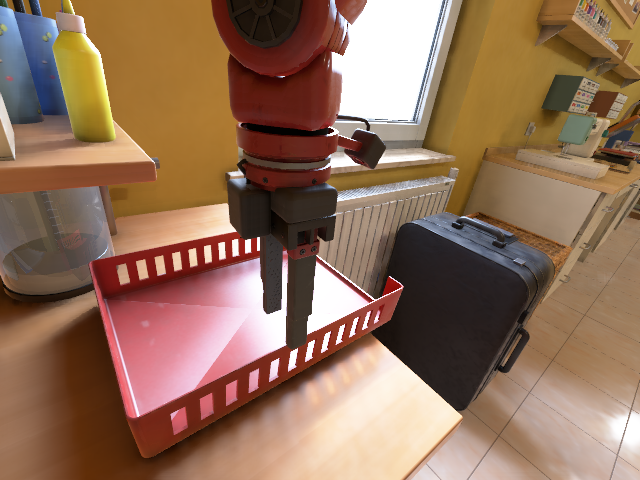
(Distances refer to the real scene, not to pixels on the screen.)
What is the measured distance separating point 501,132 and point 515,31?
0.532 metres

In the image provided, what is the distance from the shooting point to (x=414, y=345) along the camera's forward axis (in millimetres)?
1214

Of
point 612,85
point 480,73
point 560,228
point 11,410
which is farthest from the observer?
point 612,85

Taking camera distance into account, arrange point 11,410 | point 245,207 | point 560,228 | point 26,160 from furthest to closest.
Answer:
point 560,228, point 11,410, point 26,160, point 245,207

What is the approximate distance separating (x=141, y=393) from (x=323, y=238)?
10.28 inches

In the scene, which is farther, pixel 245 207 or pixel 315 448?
pixel 315 448

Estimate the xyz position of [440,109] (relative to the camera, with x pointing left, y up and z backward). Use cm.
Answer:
(-59.2, 64.1, -148.8)

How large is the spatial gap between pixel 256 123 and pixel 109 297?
384 mm

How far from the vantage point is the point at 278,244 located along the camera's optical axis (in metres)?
0.274

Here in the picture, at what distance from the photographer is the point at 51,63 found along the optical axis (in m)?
0.412

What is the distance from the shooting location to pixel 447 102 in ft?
4.773

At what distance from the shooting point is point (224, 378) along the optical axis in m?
0.274

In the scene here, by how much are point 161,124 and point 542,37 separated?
1897 millimetres

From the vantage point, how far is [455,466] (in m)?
1.004

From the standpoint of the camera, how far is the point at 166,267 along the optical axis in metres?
0.461

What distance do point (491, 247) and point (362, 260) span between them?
0.473 m

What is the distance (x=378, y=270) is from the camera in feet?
4.536

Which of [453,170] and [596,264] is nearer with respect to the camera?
[453,170]

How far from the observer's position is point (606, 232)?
241.8 centimetres

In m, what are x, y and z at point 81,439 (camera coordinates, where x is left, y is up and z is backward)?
(0.214, -0.179, -0.272)

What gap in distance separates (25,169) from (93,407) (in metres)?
0.228

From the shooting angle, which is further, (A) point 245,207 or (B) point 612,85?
(B) point 612,85

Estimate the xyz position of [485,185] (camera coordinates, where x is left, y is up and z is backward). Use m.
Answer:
(-0.982, 0.323, -1.796)
